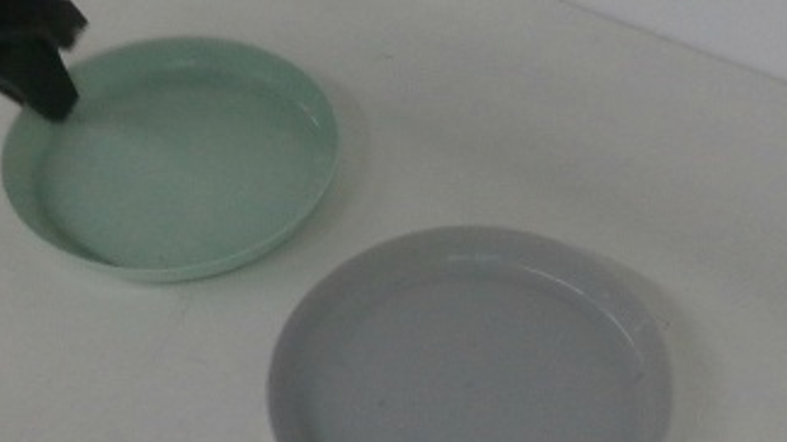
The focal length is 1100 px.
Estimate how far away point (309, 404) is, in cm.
52.2
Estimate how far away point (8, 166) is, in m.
0.627
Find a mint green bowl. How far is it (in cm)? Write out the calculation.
Location: (163, 185)
Opposite edges: (3, 160), (336, 160)
Size in pixels = 336 - 3 = 333 px
Real size ≈ 19.2 cm
Depth = focal length × real size / size in pixels = 1100 × 19.2 / 333 = 63.4 cm
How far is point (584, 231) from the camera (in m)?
0.585
